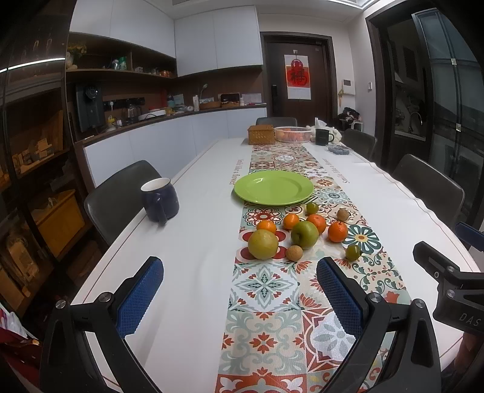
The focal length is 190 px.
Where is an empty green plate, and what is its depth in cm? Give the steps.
Location: (274, 187)
Edges: (233, 188), (313, 188)
Size in the image = 313 − 233 = 80 px
Physical size ≈ 22.0 cm
Distance from the camera = focal length × physical size ÷ size in the image = 190 × 22.0 ÷ 80 = 52.2 cm
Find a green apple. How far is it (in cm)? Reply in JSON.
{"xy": [305, 233], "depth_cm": 29.3}
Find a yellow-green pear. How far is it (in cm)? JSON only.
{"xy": [262, 244], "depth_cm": 28.1}
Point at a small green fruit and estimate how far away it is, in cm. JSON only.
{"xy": [353, 251], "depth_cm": 26.2}
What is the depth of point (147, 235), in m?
0.385
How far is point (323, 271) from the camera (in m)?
0.098
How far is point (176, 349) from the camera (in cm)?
17.1
